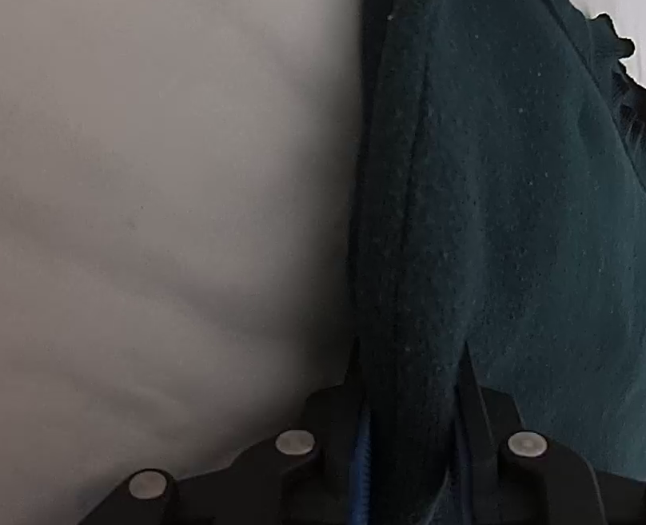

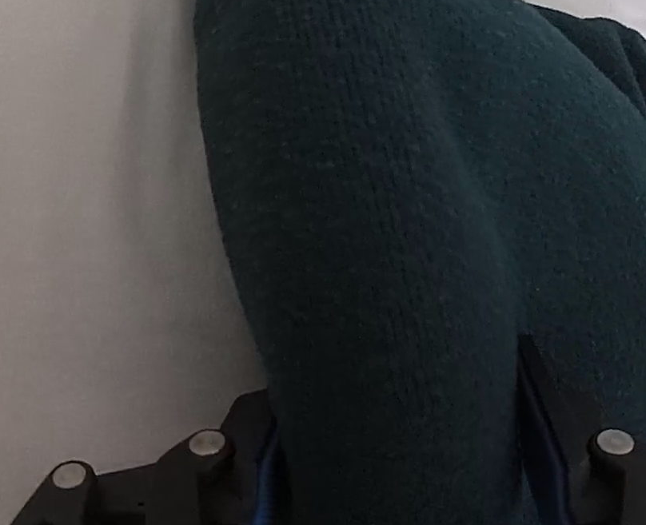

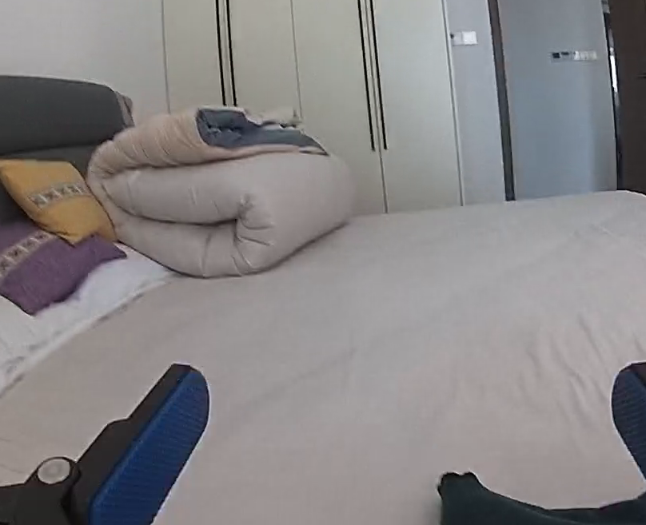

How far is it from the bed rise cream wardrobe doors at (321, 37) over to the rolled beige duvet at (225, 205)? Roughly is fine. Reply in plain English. 170 centimeters
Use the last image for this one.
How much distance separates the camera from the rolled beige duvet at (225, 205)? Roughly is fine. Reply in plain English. 128 centimeters.
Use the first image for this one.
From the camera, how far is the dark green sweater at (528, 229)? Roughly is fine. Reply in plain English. 15 centimeters or so.
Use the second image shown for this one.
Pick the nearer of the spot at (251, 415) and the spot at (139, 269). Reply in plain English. The closer one is the spot at (251, 415).
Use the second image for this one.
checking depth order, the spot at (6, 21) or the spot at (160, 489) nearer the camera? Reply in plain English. The spot at (160, 489) is closest.
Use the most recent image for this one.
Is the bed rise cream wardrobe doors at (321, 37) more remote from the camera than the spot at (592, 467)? yes
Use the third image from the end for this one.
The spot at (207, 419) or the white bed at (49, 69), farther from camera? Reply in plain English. That would be the spot at (207, 419).
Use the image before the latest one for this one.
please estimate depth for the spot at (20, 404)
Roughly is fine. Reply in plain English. Depth: 10 centimeters.
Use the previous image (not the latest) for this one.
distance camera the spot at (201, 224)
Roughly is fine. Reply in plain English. Around 13 centimeters.
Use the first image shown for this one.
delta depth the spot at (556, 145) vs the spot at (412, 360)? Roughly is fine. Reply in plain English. Just about 6 centimeters.
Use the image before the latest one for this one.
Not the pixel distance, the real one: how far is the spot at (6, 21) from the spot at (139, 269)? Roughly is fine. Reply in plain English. Looks like 9 centimeters.
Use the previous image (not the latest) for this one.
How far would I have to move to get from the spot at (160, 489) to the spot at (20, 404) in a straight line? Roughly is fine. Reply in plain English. Just about 6 centimeters.
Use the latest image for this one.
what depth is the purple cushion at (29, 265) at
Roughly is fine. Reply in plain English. The depth is 113 centimeters.
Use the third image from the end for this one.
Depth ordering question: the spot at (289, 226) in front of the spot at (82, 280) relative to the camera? no
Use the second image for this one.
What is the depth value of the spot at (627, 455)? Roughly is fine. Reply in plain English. Around 7 centimeters.
